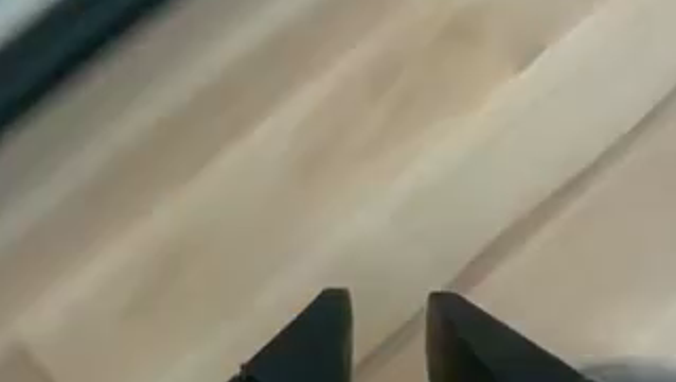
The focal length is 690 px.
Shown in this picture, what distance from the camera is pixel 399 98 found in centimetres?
27.5

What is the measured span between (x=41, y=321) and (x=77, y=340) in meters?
0.017

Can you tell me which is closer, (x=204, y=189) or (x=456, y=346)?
(x=456, y=346)

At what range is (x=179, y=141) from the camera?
279mm

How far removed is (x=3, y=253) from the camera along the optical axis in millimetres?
279

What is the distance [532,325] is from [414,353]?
46 mm

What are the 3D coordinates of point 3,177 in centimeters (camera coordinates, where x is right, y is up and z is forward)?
(-13.9, 0.6, 28.2)

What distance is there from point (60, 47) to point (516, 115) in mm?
196

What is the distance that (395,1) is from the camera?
0.280 m

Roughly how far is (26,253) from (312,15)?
15.2 cm

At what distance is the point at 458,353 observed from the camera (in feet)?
0.279

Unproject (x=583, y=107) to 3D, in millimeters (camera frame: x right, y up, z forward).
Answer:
(96, 33, 269)

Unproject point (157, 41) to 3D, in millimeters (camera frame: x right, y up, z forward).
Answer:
(-75, 62, 285)

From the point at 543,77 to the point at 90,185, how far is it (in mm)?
188

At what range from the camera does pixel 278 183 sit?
0.274 metres

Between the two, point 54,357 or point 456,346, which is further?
point 54,357

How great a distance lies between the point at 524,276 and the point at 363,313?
0.208 ft

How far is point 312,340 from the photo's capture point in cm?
8.5

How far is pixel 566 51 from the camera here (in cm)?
27.2

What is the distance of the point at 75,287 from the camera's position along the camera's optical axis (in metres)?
0.275

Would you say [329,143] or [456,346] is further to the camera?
[329,143]
